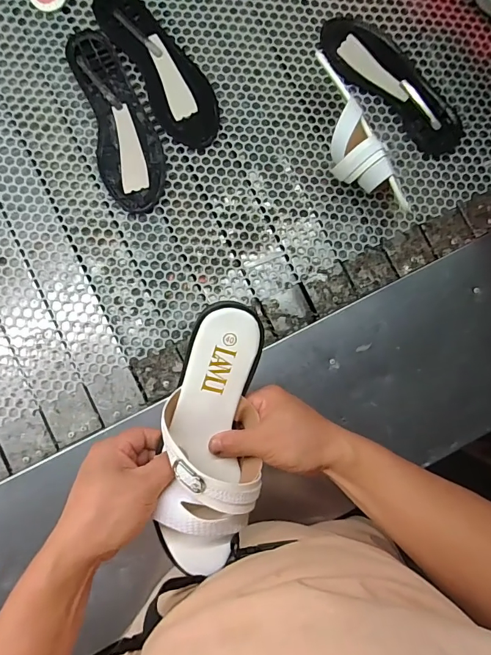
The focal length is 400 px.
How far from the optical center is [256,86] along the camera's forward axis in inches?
23.01

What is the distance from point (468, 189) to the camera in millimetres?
589

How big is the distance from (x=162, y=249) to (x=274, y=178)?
0.191m

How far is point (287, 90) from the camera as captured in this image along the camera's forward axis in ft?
1.926

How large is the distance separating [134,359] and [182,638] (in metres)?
0.331

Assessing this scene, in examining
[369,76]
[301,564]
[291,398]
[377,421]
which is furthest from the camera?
[369,76]

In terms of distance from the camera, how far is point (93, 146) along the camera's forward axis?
0.562 metres

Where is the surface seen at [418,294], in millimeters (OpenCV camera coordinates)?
(238, -45, 545)

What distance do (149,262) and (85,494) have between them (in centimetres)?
32.5

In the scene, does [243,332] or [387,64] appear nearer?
[243,332]

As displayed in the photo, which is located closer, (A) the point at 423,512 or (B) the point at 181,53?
(A) the point at 423,512

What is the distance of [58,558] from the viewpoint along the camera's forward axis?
29.5cm

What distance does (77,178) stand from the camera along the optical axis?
56.0 centimetres

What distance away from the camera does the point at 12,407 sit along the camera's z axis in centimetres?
52.9

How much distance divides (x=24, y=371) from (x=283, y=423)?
377mm

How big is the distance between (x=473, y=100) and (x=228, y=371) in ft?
1.879

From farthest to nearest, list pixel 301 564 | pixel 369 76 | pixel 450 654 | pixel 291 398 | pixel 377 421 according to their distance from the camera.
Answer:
pixel 369 76 > pixel 377 421 > pixel 291 398 > pixel 301 564 > pixel 450 654

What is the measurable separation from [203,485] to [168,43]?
599 mm

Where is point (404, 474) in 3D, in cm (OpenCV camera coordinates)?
(14.0, 12.9, 34.9)

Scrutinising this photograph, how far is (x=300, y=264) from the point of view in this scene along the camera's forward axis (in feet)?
1.860

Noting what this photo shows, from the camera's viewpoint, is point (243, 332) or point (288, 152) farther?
point (288, 152)

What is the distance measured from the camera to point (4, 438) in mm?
525

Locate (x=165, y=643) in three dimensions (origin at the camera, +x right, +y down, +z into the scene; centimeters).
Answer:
(-5.9, 23.3, 29.3)
